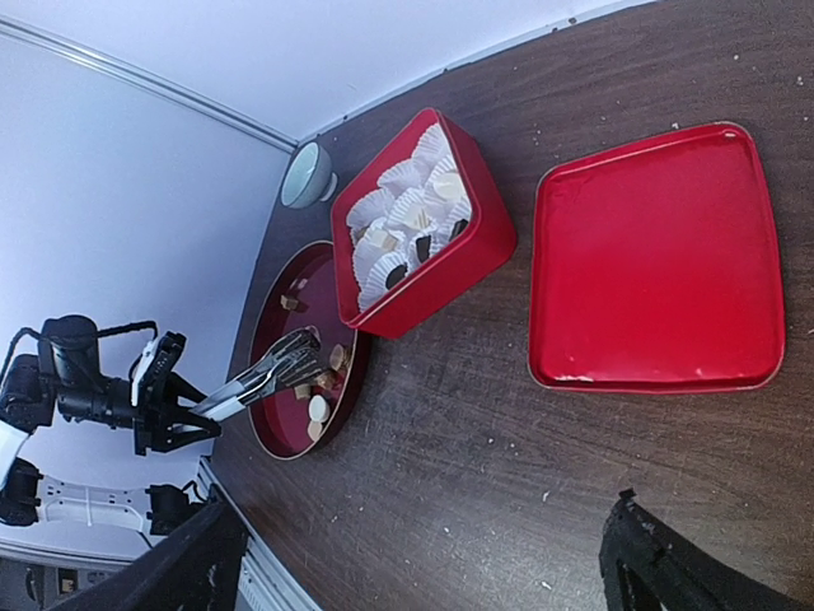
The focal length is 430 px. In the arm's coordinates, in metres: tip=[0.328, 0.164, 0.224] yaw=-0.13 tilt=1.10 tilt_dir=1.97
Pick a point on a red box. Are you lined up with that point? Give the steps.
Red box: pixel (481, 248)
Spot straight below the gripper: (658, 491)
Error right in the picture ≈ -0.095 m
Error up in the picture ≈ 0.203 m
Picture right, in the arm's axes = (cos(yaw), sin(yaw)) = (cos(-0.13), sin(-0.13)) = (0.992, -0.130)
Picture up, in the arm's axes = (-sin(yaw), cos(yaw)) = (0.130, 0.992)
Move = error right × picture right + error up × picture up = -0.095 × (0.992, -0.130) + 0.203 × (0.130, 0.992) = (-0.068, 0.214) m
Goal = tip + move = (0.328, 0.164) + (-0.068, 0.214) = (0.260, 0.378) m
Distance to move = √((-0.068)² + 0.214²) = 0.225 m
Lined up (within 0.02 m)? 0.225 ≥ 0.02, so no
